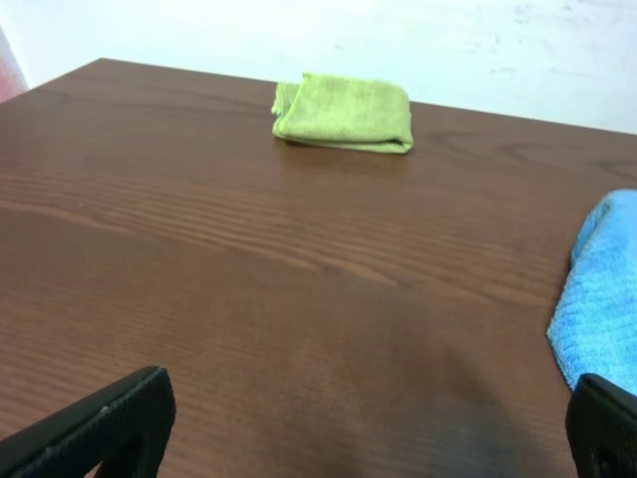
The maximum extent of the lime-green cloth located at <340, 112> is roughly 15.7 cm.
